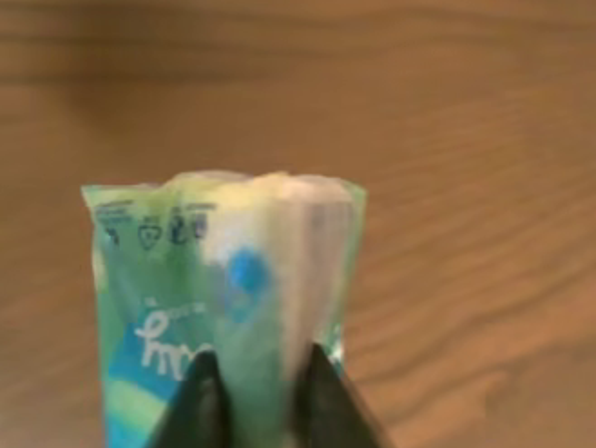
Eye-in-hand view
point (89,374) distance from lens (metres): 0.225
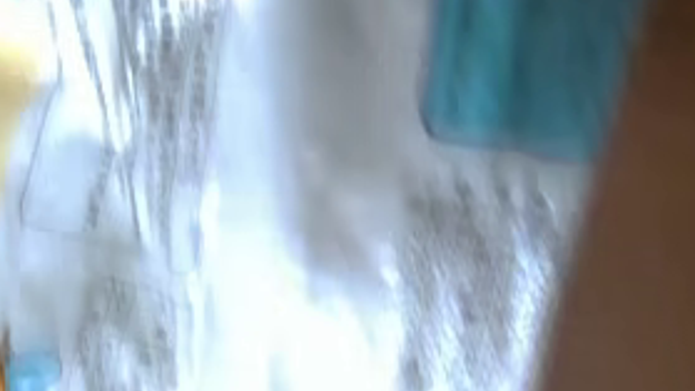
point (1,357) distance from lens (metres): 0.177
